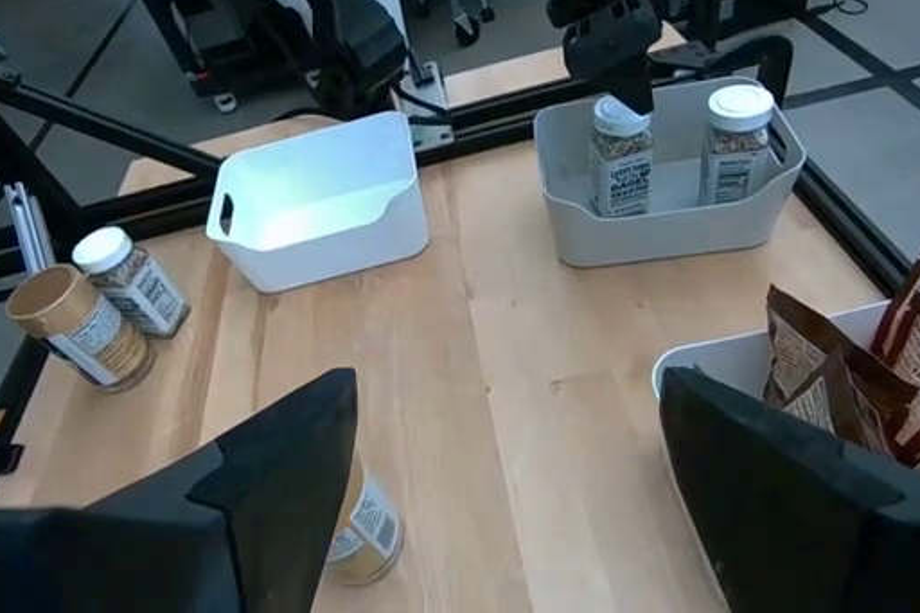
### Which half of the photo should I crop off to keep the white-lidded spice jar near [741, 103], right or left?
left

### Holding the gripper still, which way must the white-lidded spice jar be shifted, left or right as the camera sees it, to end up at the gripper?
left

